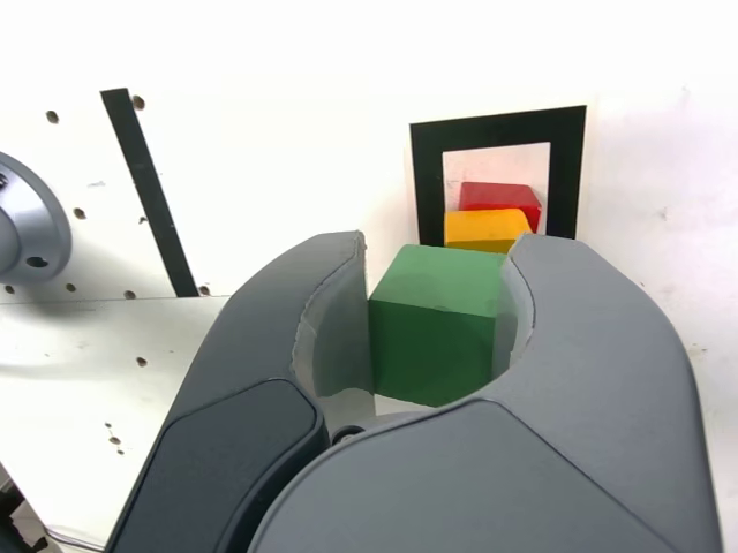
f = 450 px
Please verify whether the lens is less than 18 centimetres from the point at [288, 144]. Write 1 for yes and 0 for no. 0
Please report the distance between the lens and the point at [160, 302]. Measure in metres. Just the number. 0.351
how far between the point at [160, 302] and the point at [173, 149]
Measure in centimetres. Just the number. 12.4
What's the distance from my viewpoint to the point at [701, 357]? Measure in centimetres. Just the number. 30.5
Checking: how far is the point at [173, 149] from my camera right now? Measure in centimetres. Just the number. 29.1
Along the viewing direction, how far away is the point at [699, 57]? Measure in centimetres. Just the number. 22.7
